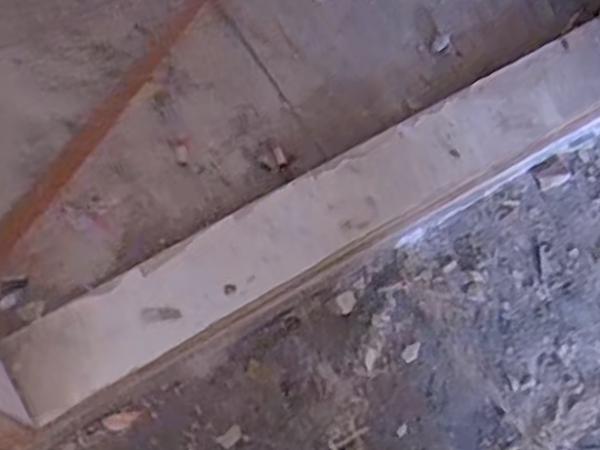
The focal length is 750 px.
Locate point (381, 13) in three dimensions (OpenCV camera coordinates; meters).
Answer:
(0.078, -0.198, 0.719)

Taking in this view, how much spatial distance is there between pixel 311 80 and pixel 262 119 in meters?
0.061

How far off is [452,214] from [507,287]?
7.8 centimetres

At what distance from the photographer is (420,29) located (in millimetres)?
696

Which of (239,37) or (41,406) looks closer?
(41,406)

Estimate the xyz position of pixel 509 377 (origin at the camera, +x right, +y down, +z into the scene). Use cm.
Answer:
(16.8, 12.2, 58.2)

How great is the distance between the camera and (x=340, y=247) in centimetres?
59.0

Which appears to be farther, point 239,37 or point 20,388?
point 239,37

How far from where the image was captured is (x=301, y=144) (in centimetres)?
65.0

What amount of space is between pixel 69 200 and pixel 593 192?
44.9 cm

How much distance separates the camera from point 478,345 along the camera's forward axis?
593 mm

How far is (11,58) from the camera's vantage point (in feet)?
2.372

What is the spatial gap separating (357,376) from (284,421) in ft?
0.219

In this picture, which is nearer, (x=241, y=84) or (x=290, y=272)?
(x=290, y=272)

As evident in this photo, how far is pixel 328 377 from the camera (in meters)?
0.587

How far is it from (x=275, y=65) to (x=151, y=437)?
34.4cm

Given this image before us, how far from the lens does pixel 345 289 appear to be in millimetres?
621

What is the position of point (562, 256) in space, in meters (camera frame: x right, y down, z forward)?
(0.226, 0.027, 0.628)

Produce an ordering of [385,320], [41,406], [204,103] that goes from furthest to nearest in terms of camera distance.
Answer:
[204,103] → [385,320] → [41,406]

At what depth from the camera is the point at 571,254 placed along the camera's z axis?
0.629 metres

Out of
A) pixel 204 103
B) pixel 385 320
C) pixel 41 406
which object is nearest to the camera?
pixel 41 406

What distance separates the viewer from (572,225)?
0.637 m

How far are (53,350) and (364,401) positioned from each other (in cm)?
23.4
